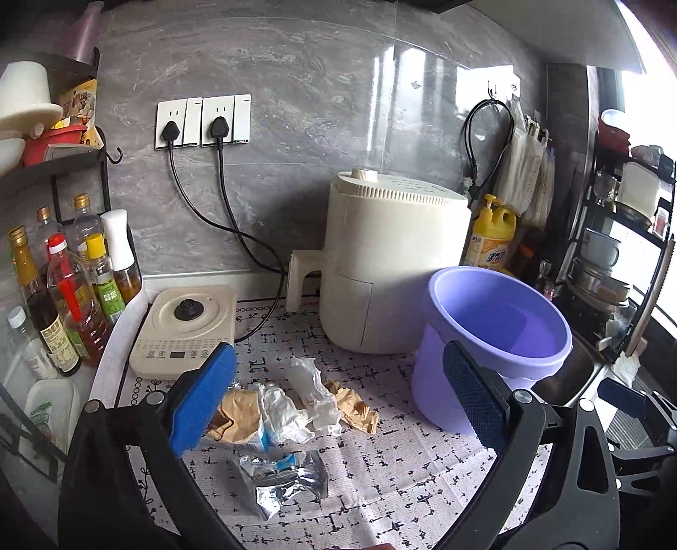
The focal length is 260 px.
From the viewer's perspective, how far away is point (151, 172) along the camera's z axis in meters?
0.359

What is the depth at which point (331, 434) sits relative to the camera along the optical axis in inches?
10.64

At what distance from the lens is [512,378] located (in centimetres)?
18.0

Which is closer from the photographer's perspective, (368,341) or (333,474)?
(333,474)

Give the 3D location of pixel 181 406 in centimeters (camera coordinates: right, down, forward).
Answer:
(-5.1, 4.4, 6.5)

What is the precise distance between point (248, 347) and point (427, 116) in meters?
0.570

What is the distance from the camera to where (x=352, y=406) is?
0.901ft

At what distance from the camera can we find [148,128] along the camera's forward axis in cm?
31.9

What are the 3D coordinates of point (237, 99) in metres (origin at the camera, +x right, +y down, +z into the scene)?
(-0.169, -0.291, 0.347)

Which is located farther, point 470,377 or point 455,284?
point 455,284

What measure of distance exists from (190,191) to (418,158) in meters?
0.464

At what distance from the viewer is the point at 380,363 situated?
15.28 inches

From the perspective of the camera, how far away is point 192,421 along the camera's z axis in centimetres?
6.8

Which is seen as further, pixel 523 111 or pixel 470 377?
pixel 523 111

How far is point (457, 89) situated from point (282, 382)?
2.239 feet

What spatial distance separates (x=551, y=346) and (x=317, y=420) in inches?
11.62

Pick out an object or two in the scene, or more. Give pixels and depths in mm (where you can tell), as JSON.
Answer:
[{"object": "purple bucket", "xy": [495, 343]}, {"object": "silver foil wrapper", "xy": [283, 478], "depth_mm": 188}, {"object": "small cooktop", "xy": [185, 330], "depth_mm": 361}, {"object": "cream appliance", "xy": [393, 262], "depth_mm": 320}]

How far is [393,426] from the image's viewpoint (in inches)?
11.24
